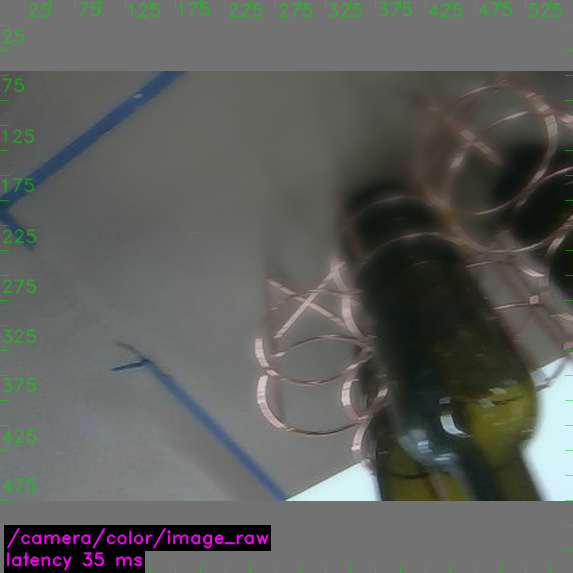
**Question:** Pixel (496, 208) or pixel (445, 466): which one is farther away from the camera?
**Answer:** Pixel (496, 208).

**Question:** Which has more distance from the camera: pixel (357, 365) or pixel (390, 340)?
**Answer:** Pixel (357, 365).

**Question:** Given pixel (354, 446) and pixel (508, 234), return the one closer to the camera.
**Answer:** Pixel (508, 234).

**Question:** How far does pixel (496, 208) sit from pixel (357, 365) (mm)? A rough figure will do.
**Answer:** ~172 millimeters.

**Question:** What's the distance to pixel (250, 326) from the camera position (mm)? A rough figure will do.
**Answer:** ~529 millimeters.

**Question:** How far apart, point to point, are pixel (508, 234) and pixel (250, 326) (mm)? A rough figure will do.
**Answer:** ~216 millimeters.

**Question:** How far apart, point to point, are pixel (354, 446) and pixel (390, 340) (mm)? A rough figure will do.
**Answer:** ~220 millimeters.

